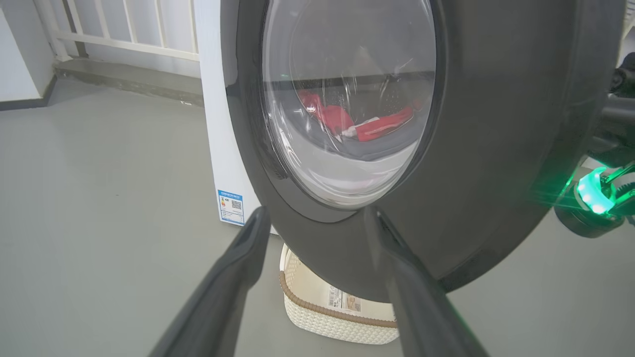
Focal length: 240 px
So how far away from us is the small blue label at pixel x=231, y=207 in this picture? 62.5 cm.
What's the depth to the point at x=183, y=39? 107.6 cm.
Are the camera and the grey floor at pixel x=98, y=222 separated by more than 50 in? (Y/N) N.
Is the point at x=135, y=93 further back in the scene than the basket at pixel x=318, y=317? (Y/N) Y.
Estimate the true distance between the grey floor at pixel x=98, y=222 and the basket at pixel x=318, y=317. 59.5 cm.
